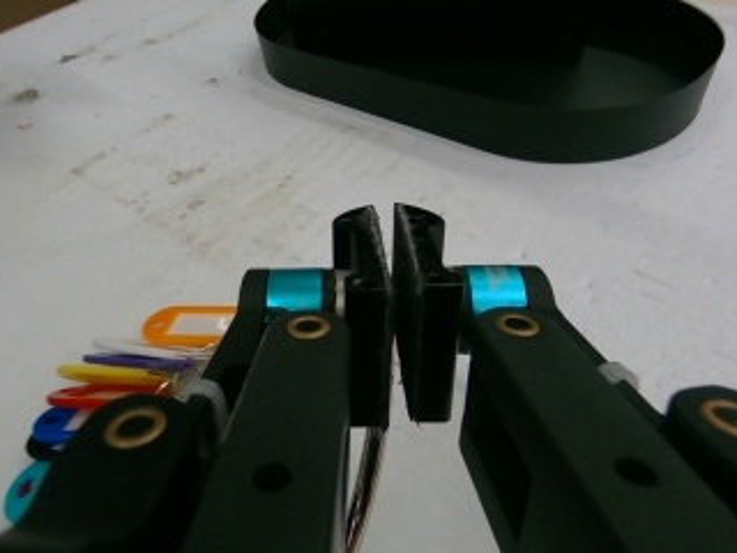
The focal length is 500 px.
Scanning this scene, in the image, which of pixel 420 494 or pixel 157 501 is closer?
pixel 157 501

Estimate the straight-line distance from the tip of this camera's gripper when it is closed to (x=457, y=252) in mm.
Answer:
112

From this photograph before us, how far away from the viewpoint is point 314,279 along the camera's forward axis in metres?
0.09

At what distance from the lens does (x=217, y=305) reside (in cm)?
21.0

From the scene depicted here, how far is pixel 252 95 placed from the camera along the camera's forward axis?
1.098 feet

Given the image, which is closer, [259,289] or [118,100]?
[259,289]

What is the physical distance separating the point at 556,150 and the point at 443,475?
167 millimetres

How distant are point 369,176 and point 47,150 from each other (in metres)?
0.22

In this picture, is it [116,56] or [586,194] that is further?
[116,56]

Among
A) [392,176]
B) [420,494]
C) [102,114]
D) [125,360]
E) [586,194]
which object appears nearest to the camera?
[420,494]

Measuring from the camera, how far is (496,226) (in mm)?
226

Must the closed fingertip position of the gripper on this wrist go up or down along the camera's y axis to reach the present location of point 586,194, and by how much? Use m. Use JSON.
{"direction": "up", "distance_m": 0.044}

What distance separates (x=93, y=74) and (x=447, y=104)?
305 mm

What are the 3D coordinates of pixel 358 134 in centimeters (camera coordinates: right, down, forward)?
(-0.6, -8.2, 28.8)

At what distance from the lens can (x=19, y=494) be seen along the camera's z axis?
155 mm

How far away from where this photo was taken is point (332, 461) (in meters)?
0.05

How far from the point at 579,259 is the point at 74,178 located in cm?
27.9

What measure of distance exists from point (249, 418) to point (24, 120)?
1.316ft

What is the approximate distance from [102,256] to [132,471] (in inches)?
8.65

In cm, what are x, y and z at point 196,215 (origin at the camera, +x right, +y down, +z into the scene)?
(-8.8, -3.1, 25.3)

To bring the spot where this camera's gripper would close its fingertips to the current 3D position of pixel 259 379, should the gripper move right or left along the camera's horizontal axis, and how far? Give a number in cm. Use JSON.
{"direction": "left", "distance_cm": 1.7}

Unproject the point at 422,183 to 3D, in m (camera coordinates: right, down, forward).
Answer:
(0.027, -0.047, 0.252)

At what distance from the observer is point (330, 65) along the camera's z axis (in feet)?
0.97

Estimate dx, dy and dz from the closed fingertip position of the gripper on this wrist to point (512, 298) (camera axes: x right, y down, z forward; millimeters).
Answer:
(21, -3, -26)

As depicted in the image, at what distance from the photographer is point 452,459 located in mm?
157

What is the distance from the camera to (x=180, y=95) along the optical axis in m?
0.35

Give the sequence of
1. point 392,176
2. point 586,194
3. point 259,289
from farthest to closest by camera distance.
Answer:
point 392,176
point 586,194
point 259,289
